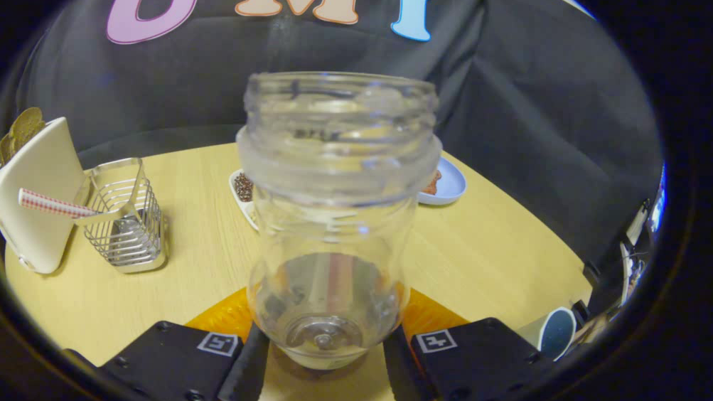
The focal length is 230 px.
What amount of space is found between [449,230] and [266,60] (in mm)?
579

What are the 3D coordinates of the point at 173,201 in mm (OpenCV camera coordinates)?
(-262, 5, 262)

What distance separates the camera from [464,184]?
43.4 centimetres

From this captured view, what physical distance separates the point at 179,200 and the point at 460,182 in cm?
50.7

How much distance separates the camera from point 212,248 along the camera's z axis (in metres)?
0.228

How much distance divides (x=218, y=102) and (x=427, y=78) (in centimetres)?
70.9

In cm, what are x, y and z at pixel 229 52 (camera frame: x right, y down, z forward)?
(-28.2, -39.0, 37.1)

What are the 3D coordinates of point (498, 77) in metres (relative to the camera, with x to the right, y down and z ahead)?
(0.602, -0.555, 0.685)

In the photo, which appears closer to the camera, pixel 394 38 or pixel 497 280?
pixel 497 280

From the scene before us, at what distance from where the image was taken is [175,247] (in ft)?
0.687

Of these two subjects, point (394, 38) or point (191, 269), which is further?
point (394, 38)

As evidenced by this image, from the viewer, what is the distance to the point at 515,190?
2.583 feet

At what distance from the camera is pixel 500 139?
0.785 m

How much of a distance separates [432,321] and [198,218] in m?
0.295

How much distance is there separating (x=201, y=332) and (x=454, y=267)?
12.08 inches

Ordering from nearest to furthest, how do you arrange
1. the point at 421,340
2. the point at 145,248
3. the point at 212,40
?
the point at 421,340 < the point at 145,248 < the point at 212,40

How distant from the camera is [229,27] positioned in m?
0.322

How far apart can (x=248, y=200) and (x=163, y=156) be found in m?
0.257

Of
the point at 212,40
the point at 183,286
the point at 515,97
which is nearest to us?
the point at 183,286

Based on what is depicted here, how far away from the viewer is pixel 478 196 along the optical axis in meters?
0.483

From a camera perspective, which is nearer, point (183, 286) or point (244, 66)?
point (183, 286)

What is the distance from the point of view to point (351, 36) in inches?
19.46

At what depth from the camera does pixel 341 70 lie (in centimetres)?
55.8
